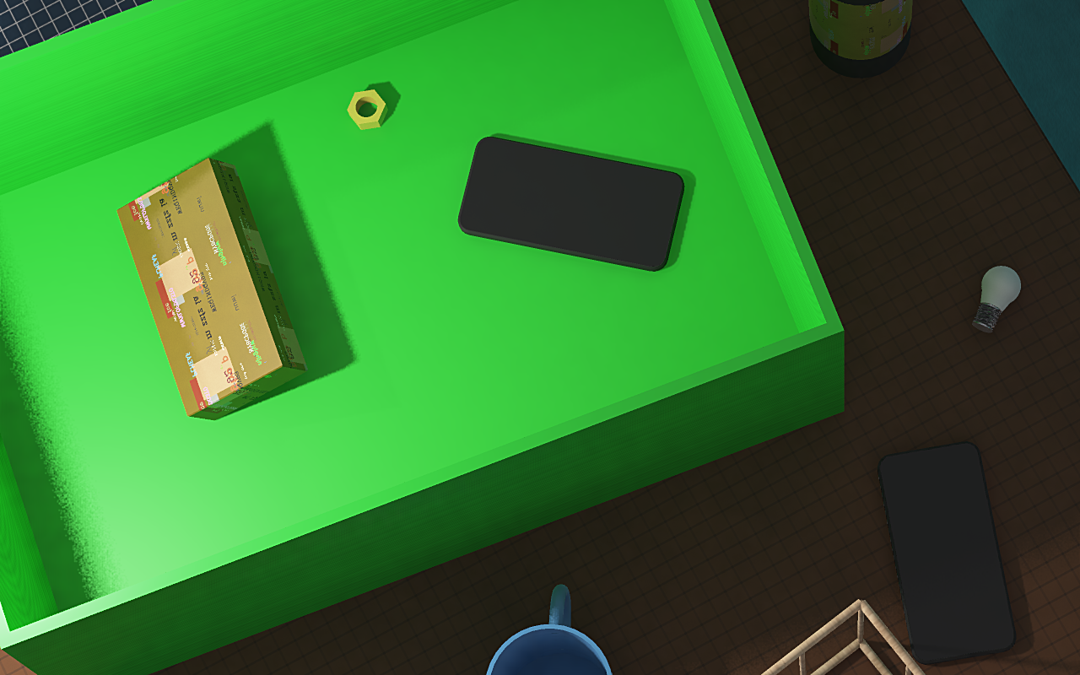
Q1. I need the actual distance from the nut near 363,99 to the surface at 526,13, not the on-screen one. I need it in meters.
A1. 0.14

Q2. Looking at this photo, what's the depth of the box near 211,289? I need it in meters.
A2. 2.39

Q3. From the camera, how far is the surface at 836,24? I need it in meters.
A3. 2.36

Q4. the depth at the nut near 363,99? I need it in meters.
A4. 2.47

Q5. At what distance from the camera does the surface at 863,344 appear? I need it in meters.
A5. 2.40

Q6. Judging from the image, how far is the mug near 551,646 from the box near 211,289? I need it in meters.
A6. 0.36

